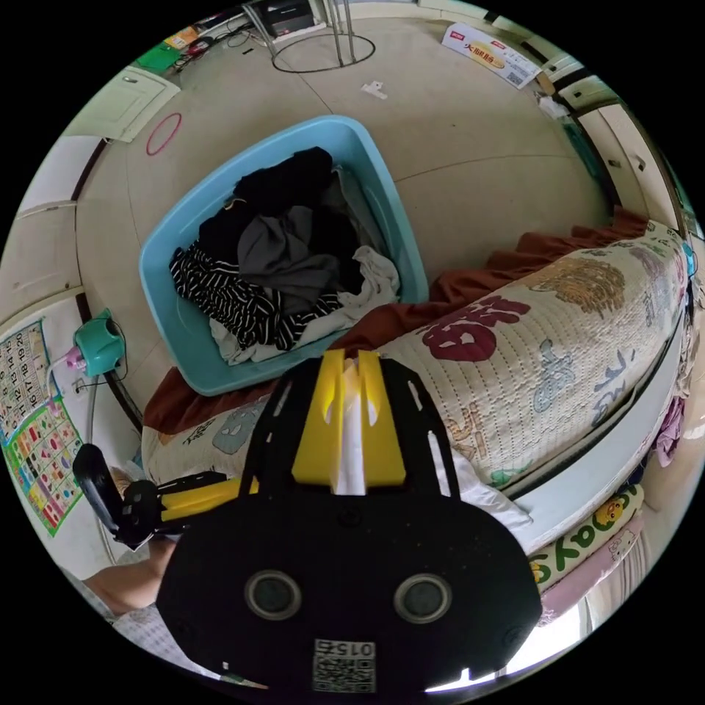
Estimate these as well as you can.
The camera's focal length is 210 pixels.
**Question:** Depth to the point at (237, 208), please.
**Answer:** roughly 0.374 m

**Question:** Which is the far one, the point at (333, 211) or the point at (388, 436)?
**Answer:** the point at (333, 211)

**Question:** The point at (245, 204) to the point at (203, 302), how far?
**Answer:** roughly 0.264 m

**Question:** How far away from the viewer does the point at (245, 204) sit?
**Answer:** roughly 0.371 m

**Question:** Which of the point at (203, 302) and the point at (324, 466) is the camera farther from?
**Answer:** the point at (203, 302)

**Question:** At what distance from the camera does the point at (197, 239) appear?
**Answer:** roughly 0.415 m

**Question:** Work out how far the point at (324, 466) is from the point at (333, 211).
**Answer:** roughly 0.505 m

